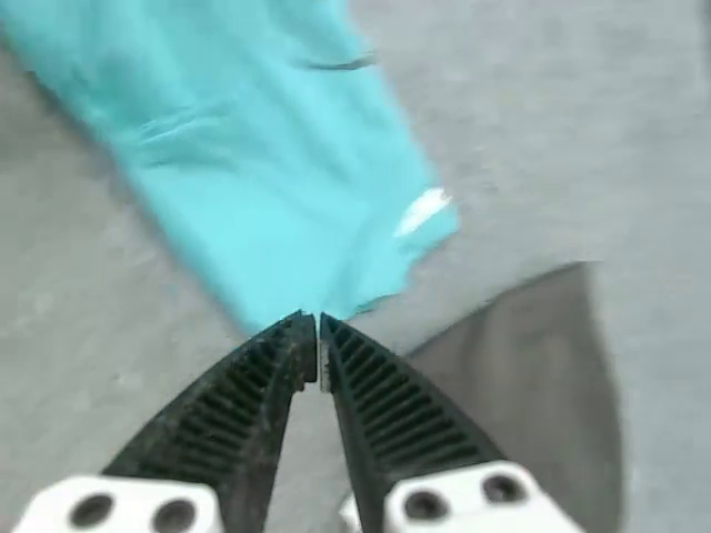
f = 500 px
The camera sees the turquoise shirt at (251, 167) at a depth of 26.2 cm.
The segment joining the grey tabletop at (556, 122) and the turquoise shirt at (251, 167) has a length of 20.1 cm.
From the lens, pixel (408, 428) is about 9.2 cm away.
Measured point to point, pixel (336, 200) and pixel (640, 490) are 34.6 cm apart.
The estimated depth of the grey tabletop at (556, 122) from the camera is 32.9 cm.
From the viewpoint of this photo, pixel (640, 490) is 40.3 cm away.
